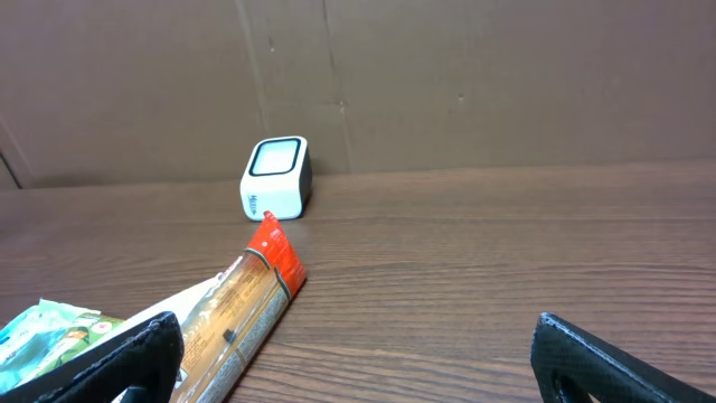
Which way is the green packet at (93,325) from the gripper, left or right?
Left, as far as I can tell.
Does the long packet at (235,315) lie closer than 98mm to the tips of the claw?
Nope
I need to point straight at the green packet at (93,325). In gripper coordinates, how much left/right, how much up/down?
The gripper should go 237mm to the left and 167mm down.
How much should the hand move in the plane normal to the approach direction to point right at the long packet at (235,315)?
Aligning the claw with the long packet at (235,315) in the tool frame takes 101mm to the left and 143mm down.
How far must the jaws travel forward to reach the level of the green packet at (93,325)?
About 175mm.
